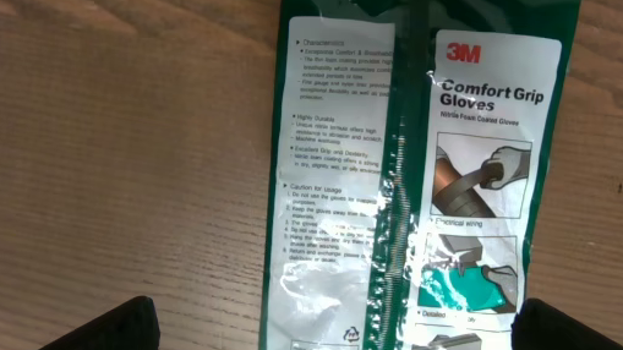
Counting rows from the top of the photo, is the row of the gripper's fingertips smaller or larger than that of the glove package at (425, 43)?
Larger

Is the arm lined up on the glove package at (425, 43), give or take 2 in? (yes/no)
No

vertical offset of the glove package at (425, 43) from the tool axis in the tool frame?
Up by 1.9 in

